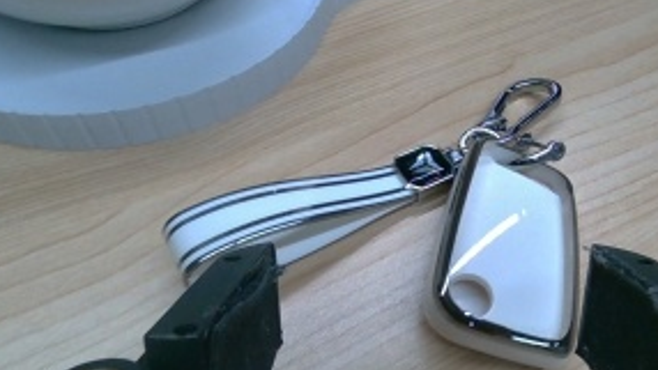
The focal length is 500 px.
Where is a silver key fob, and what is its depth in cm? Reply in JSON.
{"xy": [500, 309], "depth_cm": 13.0}
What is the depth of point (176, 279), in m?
0.144
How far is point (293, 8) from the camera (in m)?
0.194
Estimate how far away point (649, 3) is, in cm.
23.4
